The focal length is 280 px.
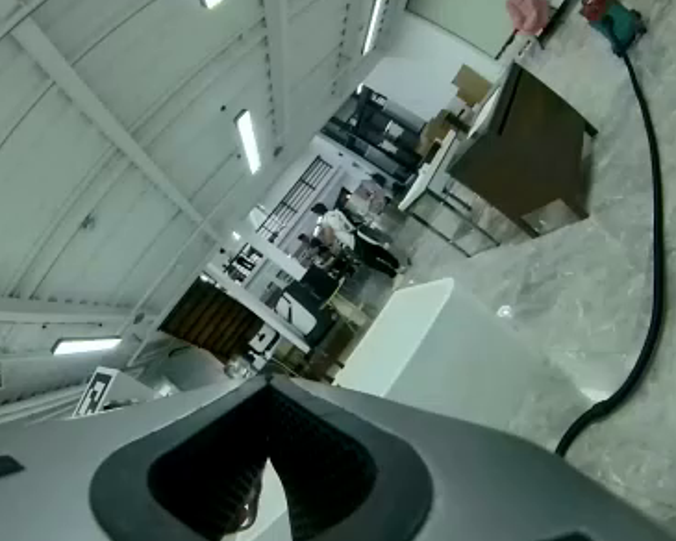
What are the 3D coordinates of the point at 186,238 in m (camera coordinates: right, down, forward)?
(-2.066, -0.427, 3.460)

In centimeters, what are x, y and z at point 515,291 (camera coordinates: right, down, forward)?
(107.3, 14.0, 164.5)

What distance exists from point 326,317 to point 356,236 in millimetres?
1469

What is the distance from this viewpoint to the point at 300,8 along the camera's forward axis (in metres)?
2.41

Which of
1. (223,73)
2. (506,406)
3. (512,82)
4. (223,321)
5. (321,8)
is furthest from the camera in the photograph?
(223,321)

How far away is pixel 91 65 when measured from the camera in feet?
3.39

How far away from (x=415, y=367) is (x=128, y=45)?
244.0 cm

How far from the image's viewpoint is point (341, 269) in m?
4.47

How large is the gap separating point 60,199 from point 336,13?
4.11 metres

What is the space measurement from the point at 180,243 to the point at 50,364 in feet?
7.37

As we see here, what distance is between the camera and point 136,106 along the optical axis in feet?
5.09

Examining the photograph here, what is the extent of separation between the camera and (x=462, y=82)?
5263mm

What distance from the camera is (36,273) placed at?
1.50 metres

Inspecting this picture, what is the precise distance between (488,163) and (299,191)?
3.74 m

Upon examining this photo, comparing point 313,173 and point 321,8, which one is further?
point 313,173

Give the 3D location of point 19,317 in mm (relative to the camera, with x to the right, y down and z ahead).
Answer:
(-2482, 472, 1355)

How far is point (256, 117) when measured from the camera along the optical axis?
3.16m

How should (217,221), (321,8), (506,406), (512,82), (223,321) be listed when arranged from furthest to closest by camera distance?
(223,321) → (217,221) → (321,8) → (512,82) → (506,406)

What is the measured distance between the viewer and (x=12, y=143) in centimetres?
82.9

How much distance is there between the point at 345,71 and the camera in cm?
437.8

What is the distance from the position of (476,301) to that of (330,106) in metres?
4.82

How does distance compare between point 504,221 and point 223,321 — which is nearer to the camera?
point 504,221

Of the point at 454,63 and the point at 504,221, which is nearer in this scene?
the point at 504,221
